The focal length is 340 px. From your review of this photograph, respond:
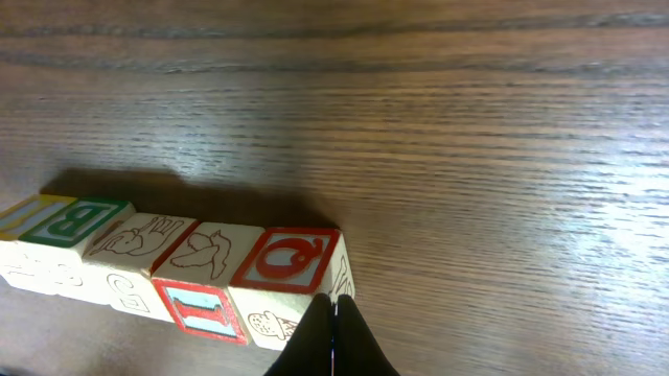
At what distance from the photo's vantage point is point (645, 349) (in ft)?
0.356

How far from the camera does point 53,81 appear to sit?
11.8cm

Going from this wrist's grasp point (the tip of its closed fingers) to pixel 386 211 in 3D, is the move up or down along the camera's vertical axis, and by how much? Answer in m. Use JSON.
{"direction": "up", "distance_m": 0.027}

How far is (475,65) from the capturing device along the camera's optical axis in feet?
0.257

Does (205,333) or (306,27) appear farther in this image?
(205,333)

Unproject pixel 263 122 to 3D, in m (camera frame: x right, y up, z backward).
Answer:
(-0.021, 0.019, -0.103)

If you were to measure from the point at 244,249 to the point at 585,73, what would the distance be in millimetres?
106

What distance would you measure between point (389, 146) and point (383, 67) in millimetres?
22

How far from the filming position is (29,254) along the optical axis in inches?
4.93

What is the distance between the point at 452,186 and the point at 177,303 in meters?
0.097

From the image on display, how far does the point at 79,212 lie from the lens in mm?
136

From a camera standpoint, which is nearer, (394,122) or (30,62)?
(394,122)

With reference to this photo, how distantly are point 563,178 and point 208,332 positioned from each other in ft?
0.394

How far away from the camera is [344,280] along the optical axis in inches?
4.68

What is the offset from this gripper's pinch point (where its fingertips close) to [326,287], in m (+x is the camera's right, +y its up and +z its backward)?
(-0.001, 0.005, -0.007)

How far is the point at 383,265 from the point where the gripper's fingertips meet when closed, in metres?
0.033

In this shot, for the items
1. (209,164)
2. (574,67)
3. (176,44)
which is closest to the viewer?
(574,67)

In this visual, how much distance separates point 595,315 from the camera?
0.351ft

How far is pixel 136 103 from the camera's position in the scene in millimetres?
113

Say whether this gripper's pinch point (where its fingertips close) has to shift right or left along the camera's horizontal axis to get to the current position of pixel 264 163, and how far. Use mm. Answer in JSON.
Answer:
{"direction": "left", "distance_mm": 22}

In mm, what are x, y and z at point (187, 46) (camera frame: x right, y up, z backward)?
(-41, 40, -96)

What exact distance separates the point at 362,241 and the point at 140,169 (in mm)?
89

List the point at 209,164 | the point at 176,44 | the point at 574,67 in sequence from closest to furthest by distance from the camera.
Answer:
the point at 574,67 < the point at 176,44 < the point at 209,164

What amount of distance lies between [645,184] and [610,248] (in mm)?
21

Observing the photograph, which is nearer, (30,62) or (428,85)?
(428,85)

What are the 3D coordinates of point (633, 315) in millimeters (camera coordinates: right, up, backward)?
(92, -39, -103)

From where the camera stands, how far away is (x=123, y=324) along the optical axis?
0.696ft
